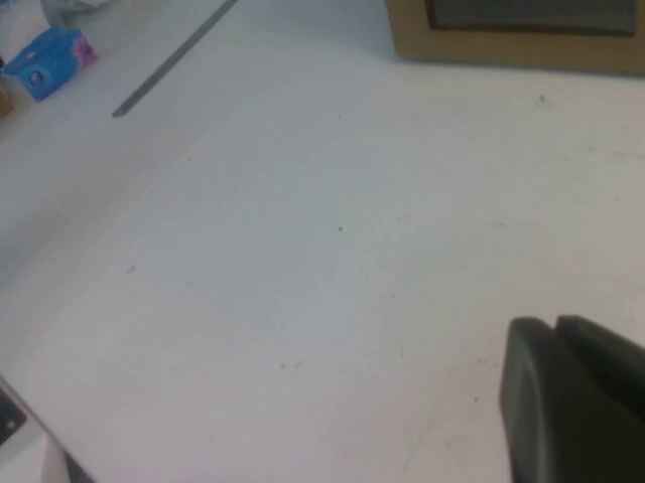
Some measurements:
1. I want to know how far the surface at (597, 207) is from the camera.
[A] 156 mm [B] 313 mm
[B] 313 mm
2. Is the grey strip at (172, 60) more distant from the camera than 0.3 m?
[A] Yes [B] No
[A] Yes
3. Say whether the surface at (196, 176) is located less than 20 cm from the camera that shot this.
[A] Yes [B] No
[B] No
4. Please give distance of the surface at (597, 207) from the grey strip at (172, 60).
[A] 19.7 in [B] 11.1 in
[A] 19.7 in
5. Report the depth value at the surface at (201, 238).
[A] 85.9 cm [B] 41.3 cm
[B] 41.3 cm
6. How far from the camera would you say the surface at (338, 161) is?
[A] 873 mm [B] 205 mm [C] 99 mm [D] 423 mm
[D] 423 mm
